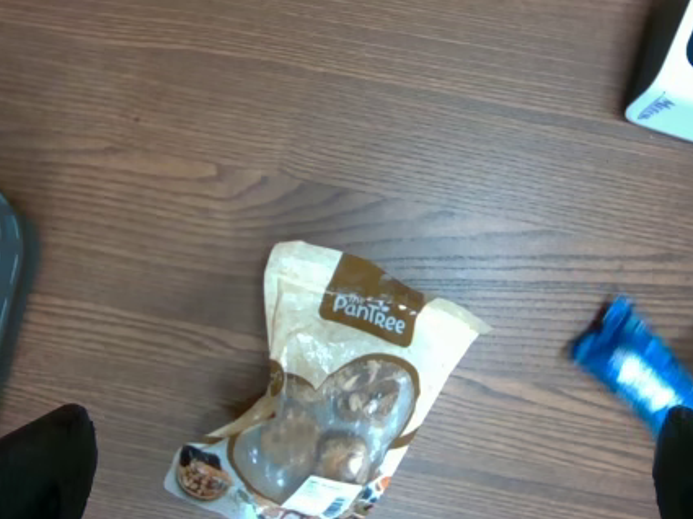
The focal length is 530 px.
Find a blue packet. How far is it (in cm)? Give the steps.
Location: (623, 354)
Edges: (626, 401), (674, 359)
Size in the image = √((674 - 626)² + (401 - 359)²) = 64 px
Actual size ≈ 4.8 cm
Depth = focal length × actual size / size in the image = 530 × 4.8 / 64 = 39.8 cm
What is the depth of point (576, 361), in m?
0.41
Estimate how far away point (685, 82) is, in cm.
36.2
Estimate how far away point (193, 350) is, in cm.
40.1
